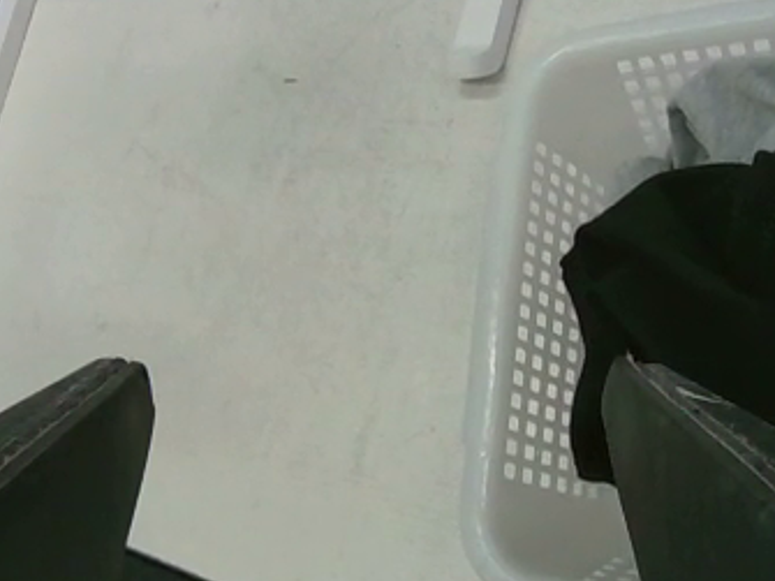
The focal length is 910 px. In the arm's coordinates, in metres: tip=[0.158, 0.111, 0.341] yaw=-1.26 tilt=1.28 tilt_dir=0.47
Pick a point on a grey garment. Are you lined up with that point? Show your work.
Grey garment: at (746, 105)
Going straight down, the gripper lands at: (723, 513)
Offset right in the picture ≈ 0.047 m
Offset up in the picture ≈ 0.159 m
Picture right, in the arm's axes = (cos(yaw), sin(yaw)) = (cos(-1.26), sin(-1.26)) = (0.306, -0.952)
Picture up, in the arm's axes = (-sin(yaw), cos(yaw)) = (0.952, 0.306)
Move = offset right × picture right + offset up × picture up = 0.047 × (0.306, -0.952) + 0.159 × (0.952, 0.306) = (0.166, 0.004) m
Goal = tip + move = (0.158, 0.111) + (0.166, 0.004) = (0.324, 0.115) m
Length of the move = √(0.166² + 0.004²) = 0.166 m
Lined up (within 0.02 m)? 0.166 ≥ 0.02, so no
